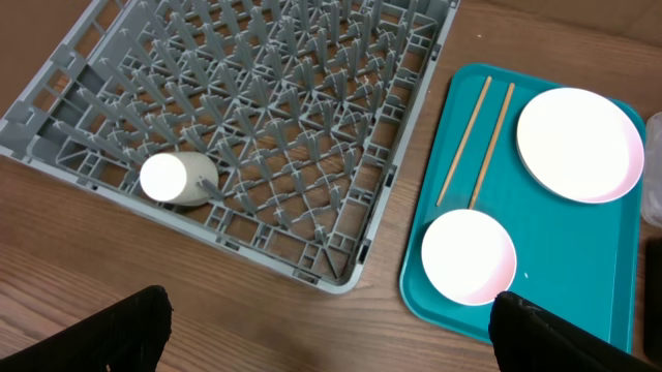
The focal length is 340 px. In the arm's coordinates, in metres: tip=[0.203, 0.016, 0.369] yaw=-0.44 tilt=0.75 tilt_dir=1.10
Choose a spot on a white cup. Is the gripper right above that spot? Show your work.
White cup: pixel (173, 171)
Where the gripper would land: (322, 293)
Error right in the image ≈ -0.178 m
Error up in the image ≈ 0.135 m
Image right, in the arm's axes = (cos(yaw), sin(yaw)) = (cos(-0.44), sin(-0.44)) = (0.905, -0.426)
Image up, in the arm's axes = (-sin(yaw), cos(yaw)) = (0.426, 0.905)
Move = error right · image right + error up · image up = -0.178 · (0.905, -0.426) + 0.135 · (0.426, 0.905) = (-0.104, 0.198) m
Goal = tip + move = (0.203, 0.016) + (-0.104, 0.198) = (0.099, 0.214) m
Distance to move = √((-0.104)² + 0.198²) = 0.224 m
Lined up (within 0.02 m)? 0.224 ≥ 0.02, so no
